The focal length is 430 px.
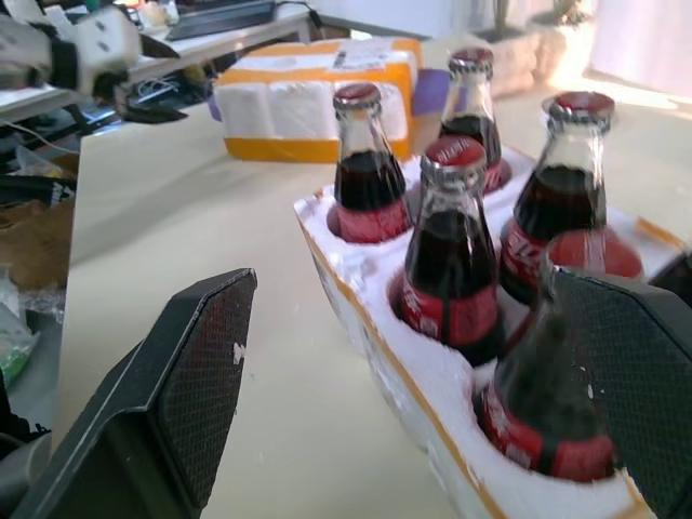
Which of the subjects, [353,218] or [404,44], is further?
[404,44]

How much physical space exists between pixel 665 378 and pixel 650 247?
0.209 meters

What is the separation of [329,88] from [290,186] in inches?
4.73

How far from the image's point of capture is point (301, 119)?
20.15 inches

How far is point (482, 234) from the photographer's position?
19.9cm

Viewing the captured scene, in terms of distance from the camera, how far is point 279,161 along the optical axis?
1.838 ft

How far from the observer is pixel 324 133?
516mm

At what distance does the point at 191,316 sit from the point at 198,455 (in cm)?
2.2

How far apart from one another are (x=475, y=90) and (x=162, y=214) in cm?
38.5

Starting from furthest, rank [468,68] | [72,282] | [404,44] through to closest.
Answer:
[404,44] > [72,282] > [468,68]

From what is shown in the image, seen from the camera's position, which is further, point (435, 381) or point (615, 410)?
point (435, 381)

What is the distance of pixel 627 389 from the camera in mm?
73

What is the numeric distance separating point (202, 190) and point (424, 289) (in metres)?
0.400

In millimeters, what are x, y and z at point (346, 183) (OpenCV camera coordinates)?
(3, -47, 270)

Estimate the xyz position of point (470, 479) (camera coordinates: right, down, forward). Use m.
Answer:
(0.050, 0.087, 0.166)

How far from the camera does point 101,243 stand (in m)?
0.483

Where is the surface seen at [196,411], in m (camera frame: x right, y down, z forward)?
(-0.023, 0.024, 0.067)

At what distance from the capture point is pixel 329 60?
21.35 inches

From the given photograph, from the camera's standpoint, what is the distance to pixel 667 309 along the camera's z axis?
0.070m

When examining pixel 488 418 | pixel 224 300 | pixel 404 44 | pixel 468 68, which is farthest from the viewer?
pixel 404 44

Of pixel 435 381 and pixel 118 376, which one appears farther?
pixel 435 381

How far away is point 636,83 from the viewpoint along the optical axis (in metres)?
0.598

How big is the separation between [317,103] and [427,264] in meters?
0.347
